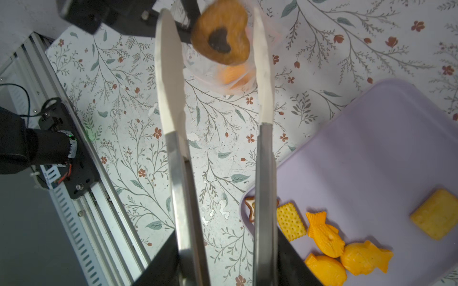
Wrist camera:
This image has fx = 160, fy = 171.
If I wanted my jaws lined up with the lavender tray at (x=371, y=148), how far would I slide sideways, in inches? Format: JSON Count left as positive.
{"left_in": -8.4}
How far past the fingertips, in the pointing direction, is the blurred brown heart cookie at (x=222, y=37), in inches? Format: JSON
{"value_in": 3.9}
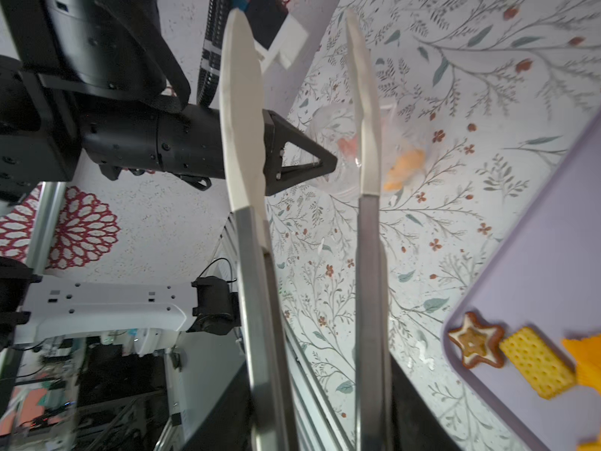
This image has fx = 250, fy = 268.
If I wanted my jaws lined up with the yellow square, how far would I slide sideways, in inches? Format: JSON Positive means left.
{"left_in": -7.4}
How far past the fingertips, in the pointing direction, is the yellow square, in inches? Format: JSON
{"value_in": 3.3}
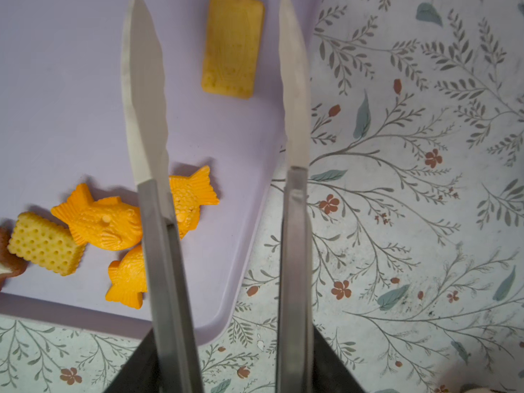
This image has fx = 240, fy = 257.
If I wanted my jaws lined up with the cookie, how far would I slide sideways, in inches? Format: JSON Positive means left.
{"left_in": 0.1}
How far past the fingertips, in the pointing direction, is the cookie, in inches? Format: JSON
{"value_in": 4.8}
